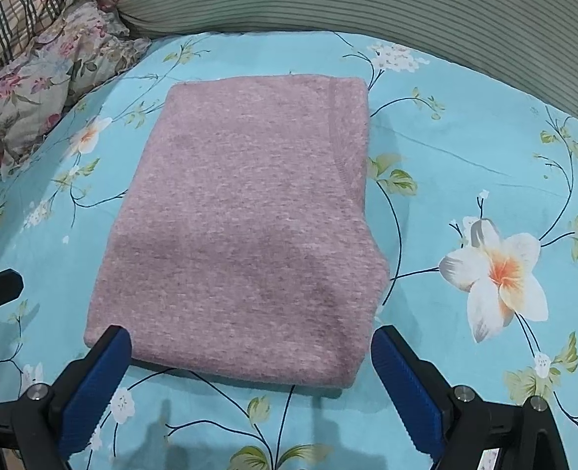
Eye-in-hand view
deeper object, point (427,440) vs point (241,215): point (241,215)
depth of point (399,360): 93 mm
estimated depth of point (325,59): 346 mm
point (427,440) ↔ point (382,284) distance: 109 mm
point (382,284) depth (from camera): 171 mm
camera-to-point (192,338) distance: 189 mm
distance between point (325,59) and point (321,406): 377 mm
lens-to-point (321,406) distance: 181 mm
